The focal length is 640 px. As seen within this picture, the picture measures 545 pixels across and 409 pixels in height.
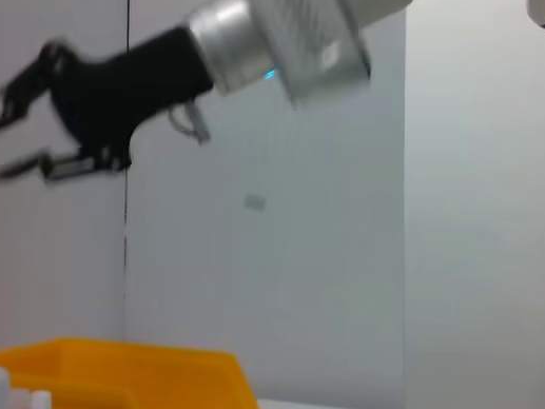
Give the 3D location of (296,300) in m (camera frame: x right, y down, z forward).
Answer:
(0.033, 0.131, 0.866)

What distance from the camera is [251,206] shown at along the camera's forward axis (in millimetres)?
887

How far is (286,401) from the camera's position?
33.87 inches

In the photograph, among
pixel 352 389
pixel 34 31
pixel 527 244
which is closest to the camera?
pixel 34 31

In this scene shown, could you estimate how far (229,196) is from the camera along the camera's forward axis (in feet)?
2.934

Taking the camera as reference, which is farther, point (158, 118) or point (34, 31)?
point (158, 118)

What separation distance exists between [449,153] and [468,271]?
46.7cm

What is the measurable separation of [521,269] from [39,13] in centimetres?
214.8

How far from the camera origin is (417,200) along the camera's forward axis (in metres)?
2.589

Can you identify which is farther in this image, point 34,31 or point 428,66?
point 428,66

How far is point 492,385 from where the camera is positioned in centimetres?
244.8

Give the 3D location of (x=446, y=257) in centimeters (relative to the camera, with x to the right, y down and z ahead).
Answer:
(67.6, 20.8, 253.4)

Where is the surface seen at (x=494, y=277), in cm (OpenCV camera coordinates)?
(84.0, 27.8, 247.3)

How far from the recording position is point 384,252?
2.776ft

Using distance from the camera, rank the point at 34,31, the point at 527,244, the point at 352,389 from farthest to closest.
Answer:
the point at 527,244 > the point at 352,389 > the point at 34,31

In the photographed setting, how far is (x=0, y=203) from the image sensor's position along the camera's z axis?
64.7cm

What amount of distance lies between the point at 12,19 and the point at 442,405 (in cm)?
227.3

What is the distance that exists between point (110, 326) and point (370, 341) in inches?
13.89

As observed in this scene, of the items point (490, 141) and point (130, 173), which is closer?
point (130, 173)

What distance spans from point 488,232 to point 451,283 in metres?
0.238

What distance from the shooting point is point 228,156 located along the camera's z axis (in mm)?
896

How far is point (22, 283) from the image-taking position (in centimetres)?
68.3

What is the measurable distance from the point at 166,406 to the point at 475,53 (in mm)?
2346
